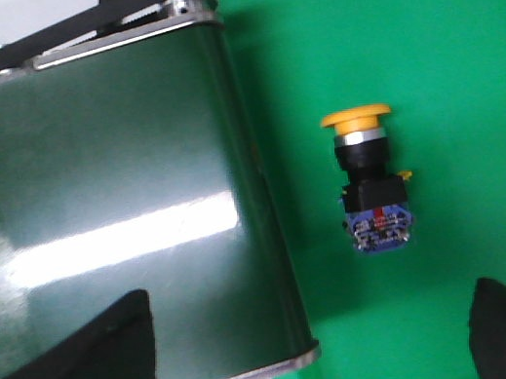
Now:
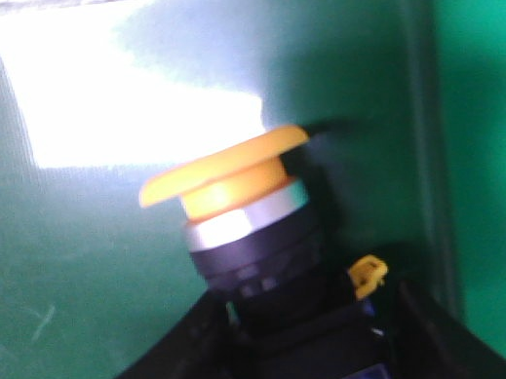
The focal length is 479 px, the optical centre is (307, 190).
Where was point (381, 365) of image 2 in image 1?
on the gripper
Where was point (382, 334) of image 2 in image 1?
on the gripper
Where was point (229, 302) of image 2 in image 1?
on the gripper
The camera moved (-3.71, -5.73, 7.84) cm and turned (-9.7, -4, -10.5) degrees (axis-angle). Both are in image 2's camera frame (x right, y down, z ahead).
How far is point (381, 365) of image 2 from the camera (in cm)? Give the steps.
Same point in image 1: it moves with the camera, so can't triangulate
Depth by eye ≈ 9.8 cm
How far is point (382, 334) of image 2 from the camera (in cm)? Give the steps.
Same point in image 1: it moves with the camera, so can't triangulate
Depth by eye ≈ 9.5 cm
